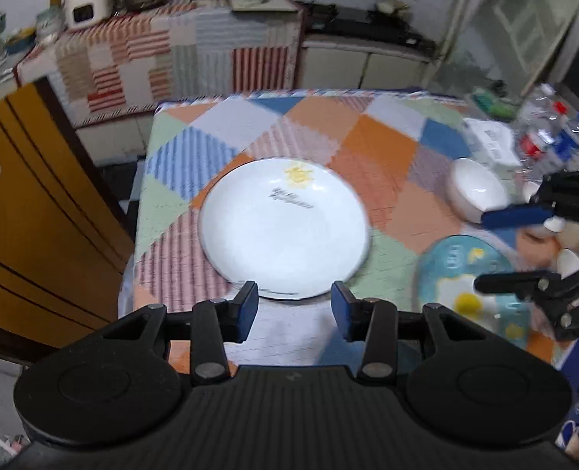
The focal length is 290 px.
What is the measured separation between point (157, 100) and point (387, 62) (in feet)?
3.777

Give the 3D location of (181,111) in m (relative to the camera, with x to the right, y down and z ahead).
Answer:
(-0.208, -0.234, 0.481)

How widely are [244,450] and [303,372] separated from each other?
2.6 cm

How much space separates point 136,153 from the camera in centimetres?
133.5

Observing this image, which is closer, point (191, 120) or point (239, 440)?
point (239, 440)

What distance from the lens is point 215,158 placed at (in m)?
0.422

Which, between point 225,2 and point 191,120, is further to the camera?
point 225,2

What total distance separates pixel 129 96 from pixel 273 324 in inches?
49.31

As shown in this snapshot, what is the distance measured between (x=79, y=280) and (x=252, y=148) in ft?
1.262

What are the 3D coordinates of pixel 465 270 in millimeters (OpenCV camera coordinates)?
(236, 51, 331)

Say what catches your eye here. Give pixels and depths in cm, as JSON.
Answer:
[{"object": "white plate", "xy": [284, 229], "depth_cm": 36.3}, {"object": "tabletop", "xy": [384, 146], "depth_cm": 47.8}, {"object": "blue plate", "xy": [447, 288], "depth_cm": 31.8}]

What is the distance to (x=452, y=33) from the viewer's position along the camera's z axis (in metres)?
0.890

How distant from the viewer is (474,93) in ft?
1.736

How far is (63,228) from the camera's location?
37.3cm

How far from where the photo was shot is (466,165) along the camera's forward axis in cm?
40.4

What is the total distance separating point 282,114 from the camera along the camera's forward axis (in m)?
0.495

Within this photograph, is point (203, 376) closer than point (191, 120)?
Yes

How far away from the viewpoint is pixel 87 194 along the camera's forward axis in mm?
433
